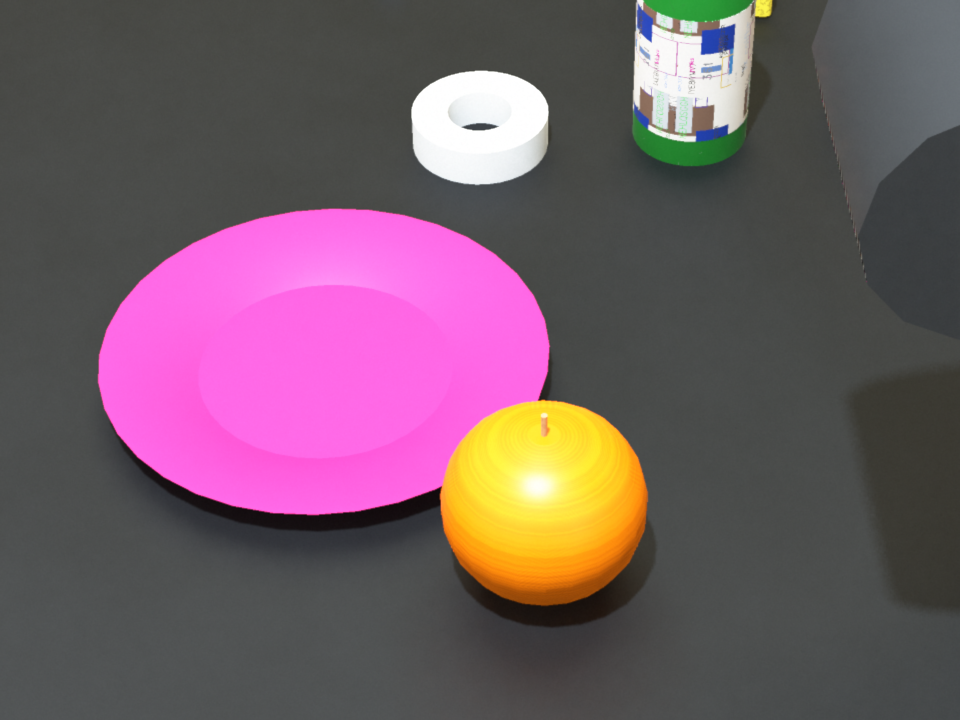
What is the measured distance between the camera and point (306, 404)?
992 millimetres

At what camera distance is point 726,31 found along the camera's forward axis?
3.499 ft

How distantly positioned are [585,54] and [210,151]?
203 millimetres

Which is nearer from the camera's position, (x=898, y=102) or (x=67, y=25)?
(x=898, y=102)

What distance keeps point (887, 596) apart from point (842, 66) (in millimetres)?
256

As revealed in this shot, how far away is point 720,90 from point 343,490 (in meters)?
0.289

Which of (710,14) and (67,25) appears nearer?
(710,14)

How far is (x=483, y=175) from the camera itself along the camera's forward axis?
1105mm

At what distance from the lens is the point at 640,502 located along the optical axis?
88.4 centimetres

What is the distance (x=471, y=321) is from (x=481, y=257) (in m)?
0.039

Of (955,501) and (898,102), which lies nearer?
(898,102)

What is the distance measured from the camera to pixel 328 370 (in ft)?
3.306

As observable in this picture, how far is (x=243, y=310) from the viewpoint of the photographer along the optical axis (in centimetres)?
103.8

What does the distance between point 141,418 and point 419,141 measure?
0.222 metres

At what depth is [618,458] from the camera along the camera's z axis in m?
0.879

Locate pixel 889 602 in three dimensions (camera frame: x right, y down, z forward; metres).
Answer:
(0.162, 0.096, 0.909)

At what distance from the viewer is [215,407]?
992 mm

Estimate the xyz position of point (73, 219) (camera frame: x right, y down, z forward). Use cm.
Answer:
(-19.4, -6.7, 109.5)

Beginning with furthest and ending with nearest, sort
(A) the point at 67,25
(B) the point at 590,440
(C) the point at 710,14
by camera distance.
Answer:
(A) the point at 67,25 > (C) the point at 710,14 > (B) the point at 590,440

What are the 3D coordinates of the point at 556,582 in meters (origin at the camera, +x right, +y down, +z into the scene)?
(0.029, 0.085, 0.873)

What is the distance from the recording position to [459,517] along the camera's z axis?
0.878 meters

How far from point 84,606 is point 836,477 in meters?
0.314

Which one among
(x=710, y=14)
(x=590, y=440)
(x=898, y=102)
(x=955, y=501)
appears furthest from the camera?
(x=710, y=14)
